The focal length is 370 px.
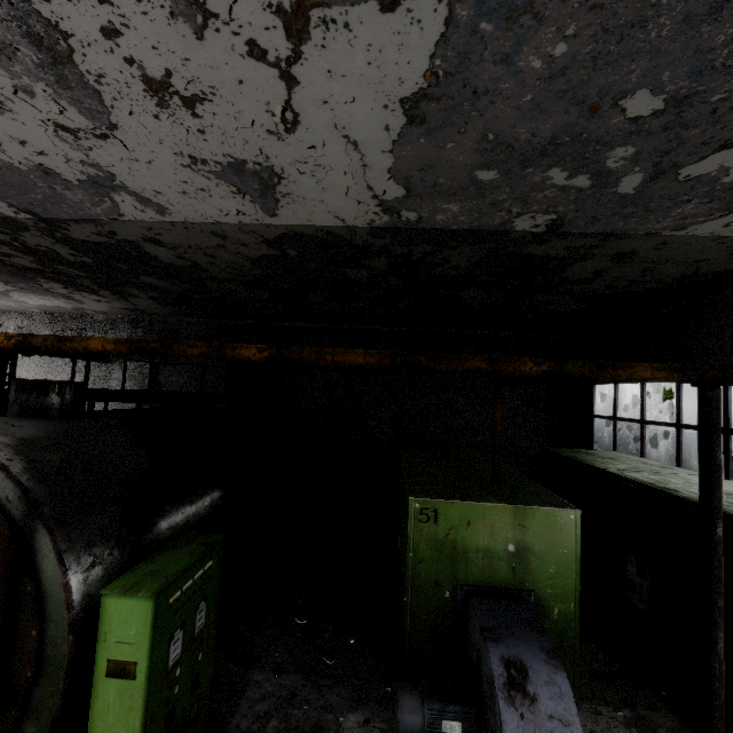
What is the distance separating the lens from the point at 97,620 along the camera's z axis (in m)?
3.34

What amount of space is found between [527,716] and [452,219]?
5.67 m

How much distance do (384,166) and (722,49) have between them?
290 cm

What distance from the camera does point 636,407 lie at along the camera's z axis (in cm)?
7244

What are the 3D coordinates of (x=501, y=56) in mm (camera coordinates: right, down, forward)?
(1045, -2406, 2846)

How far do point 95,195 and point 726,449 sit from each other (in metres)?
12.7

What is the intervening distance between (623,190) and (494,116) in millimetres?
2256

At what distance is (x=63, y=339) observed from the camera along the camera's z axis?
2816 mm

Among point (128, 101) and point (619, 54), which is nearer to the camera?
point (619, 54)

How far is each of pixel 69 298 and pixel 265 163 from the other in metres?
12.3

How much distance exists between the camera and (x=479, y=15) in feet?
8.36

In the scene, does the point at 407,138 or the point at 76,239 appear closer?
the point at 407,138

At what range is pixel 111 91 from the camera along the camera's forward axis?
340cm

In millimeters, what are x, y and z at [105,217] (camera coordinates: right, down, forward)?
(-4324, -2480, 6082)

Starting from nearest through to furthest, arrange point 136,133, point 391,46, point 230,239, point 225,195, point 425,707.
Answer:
point 391,46 → point 425,707 → point 136,133 → point 225,195 → point 230,239

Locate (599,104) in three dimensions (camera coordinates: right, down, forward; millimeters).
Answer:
(2068, -2322, 3252)

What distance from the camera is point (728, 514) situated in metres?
4.53

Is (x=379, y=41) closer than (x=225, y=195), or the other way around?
(x=379, y=41)

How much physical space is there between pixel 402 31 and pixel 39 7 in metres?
2.64

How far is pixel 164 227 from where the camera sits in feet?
20.9

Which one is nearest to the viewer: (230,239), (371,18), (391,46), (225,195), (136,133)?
(371,18)

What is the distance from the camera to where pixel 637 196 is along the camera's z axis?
15.2 ft

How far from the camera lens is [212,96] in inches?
134
